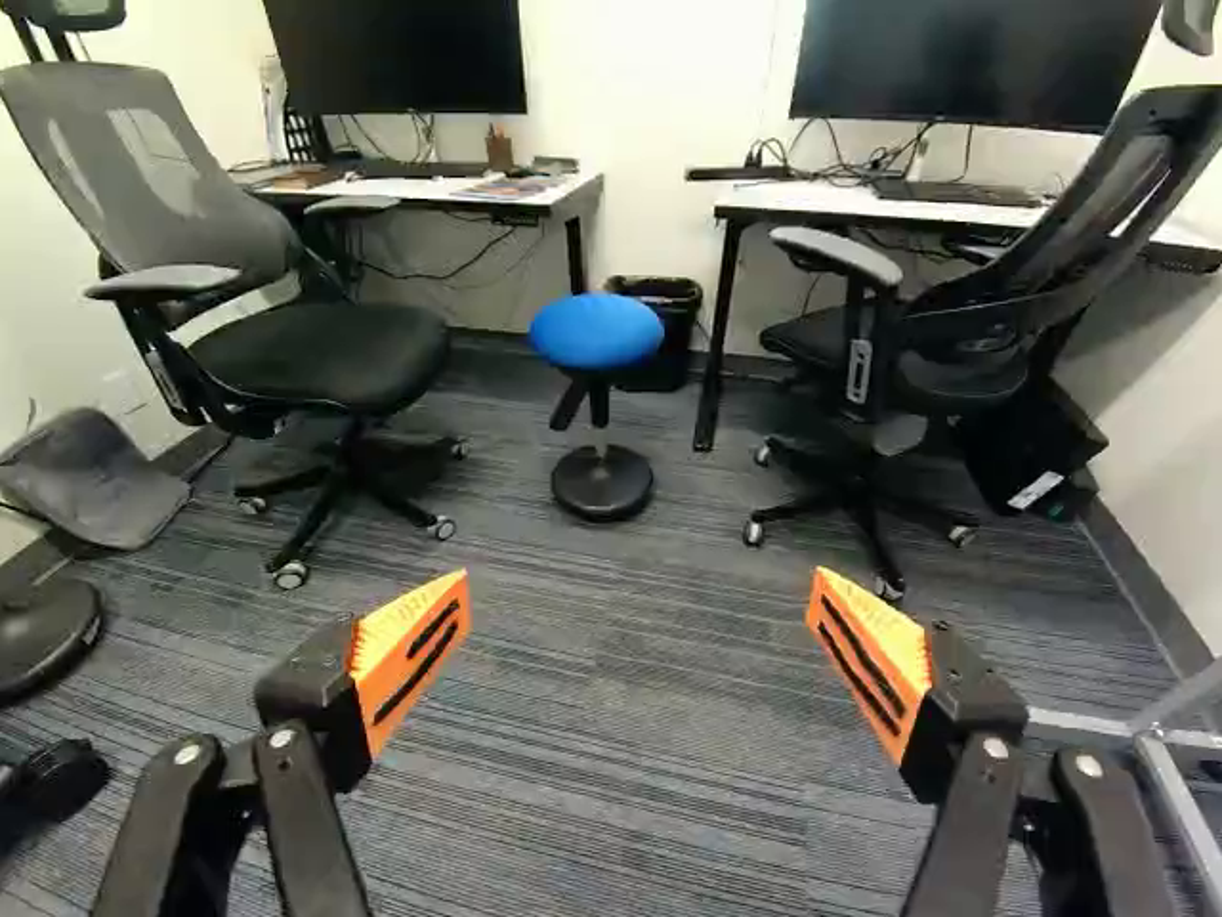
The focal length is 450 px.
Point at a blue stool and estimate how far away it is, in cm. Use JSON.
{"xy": [592, 335], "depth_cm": 101.6}
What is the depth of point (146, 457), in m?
1.48
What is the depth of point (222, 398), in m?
0.91
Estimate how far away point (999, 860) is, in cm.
8.0
